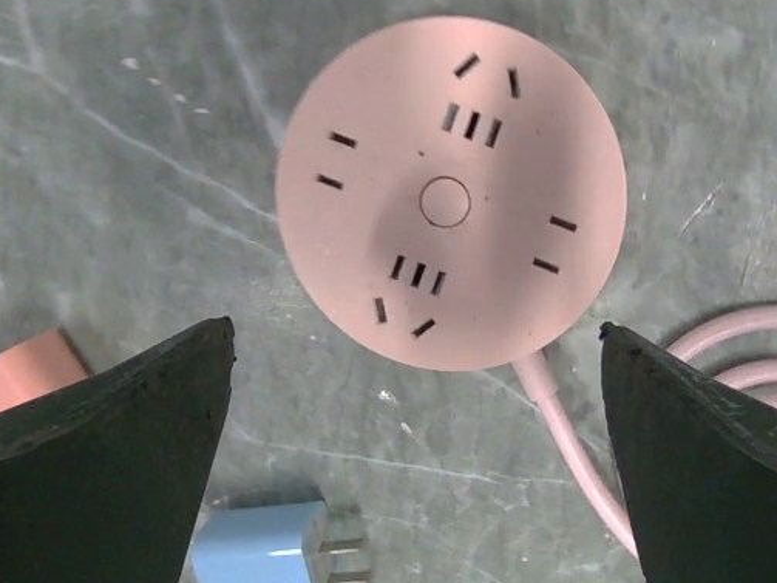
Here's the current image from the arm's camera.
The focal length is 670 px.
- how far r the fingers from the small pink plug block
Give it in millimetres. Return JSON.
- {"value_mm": 161}
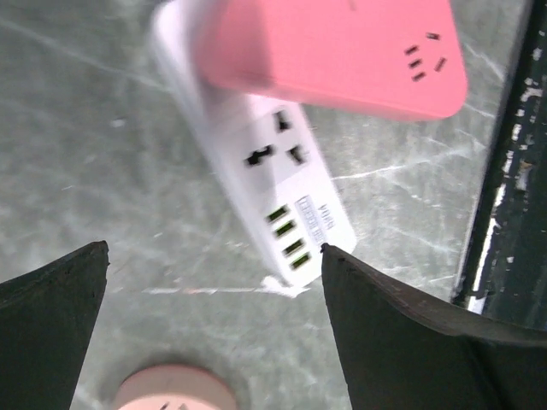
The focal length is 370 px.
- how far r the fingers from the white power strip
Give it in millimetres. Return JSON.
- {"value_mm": 65}
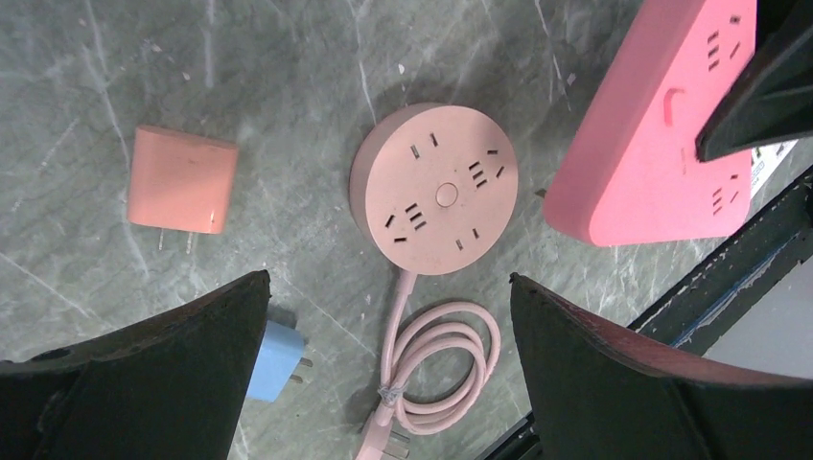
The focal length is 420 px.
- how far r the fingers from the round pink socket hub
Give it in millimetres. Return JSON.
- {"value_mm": 99}
